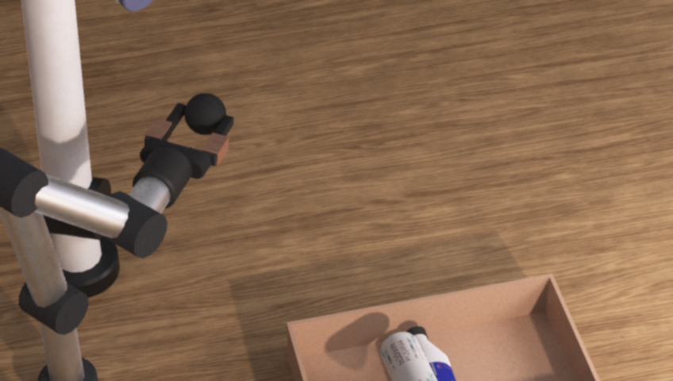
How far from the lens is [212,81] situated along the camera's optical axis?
109.48 inches

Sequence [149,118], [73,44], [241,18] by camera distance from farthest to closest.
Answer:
[241,18], [149,118], [73,44]

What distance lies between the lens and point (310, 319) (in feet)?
7.599

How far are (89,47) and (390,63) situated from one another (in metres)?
0.504

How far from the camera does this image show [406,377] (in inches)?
85.91

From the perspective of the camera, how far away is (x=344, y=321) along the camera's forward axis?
2332 mm

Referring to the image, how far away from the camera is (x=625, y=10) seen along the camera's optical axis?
290.7 cm

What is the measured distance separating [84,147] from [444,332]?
1.853 feet

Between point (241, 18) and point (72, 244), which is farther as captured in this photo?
point (241, 18)

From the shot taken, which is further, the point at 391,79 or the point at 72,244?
the point at 391,79

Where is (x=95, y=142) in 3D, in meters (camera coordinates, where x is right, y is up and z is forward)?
(-0.380, 0.076, 2.678)

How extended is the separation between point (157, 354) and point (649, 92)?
36.80 inches

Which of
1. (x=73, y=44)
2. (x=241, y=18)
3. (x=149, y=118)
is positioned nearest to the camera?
(x=73, y=44)

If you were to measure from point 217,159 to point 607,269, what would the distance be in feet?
2.071

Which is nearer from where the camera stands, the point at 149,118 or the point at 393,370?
the point at 393,370

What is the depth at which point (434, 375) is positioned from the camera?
7.204 ft

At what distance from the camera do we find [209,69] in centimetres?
280.2

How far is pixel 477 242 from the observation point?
2521mm

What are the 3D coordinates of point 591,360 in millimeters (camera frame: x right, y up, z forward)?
(354, -236, 2359)

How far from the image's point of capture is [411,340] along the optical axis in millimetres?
2253

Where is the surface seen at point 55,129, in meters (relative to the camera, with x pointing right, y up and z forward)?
(-0.374, 0.081, 2.260)

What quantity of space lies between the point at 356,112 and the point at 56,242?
57.3 cm

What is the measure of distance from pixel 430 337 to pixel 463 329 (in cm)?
5.0
